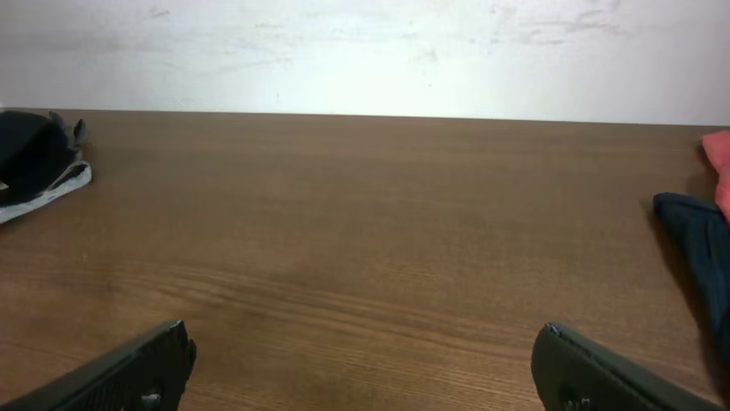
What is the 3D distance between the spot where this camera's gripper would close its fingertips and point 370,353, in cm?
19.2

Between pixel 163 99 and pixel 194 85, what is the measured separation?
0.282 feet

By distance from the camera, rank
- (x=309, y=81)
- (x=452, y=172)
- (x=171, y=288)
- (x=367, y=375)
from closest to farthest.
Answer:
1. (x=367, y=375)
2. (x=171, y=288)
3. (x=452, y=172)
4. (x=309, y=81)

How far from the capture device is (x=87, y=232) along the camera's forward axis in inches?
16.50

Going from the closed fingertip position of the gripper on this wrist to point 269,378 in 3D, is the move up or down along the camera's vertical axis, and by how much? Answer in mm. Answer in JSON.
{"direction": "down", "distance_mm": 88}

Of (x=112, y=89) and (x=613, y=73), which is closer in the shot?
(x=613, y=73)

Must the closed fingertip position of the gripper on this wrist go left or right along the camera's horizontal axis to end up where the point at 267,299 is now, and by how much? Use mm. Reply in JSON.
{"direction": "left", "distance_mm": 81}

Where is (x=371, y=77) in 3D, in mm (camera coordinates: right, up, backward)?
(15, 203, -592)

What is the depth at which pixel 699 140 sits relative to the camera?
0.486m

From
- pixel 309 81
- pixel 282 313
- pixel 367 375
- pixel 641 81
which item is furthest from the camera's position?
pixel 309 81

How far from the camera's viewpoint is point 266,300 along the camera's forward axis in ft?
1.044

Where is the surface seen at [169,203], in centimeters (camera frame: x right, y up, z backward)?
(-23.8, 0.1, -45.6)

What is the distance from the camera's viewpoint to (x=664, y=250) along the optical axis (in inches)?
13.03

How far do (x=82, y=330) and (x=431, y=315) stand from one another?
0.950ft

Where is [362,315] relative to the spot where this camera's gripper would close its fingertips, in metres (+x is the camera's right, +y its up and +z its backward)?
(0.001, -0.055, -0.204)

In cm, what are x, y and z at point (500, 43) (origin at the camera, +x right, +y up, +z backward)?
(19.6, 22.7, -52.2)

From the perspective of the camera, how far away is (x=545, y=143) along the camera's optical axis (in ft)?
1.677

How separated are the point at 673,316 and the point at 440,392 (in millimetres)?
190

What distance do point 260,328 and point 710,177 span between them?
1.670ft

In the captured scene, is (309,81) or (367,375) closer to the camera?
(367,375)

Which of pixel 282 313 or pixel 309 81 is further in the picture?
pixel 309 81

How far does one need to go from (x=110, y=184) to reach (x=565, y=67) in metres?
0.658

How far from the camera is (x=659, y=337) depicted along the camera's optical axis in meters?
0.263

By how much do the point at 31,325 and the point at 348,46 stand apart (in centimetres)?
50.8

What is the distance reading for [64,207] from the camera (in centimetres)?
46.6

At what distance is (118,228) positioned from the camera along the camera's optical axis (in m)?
0.421

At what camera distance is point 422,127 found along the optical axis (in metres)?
0.579
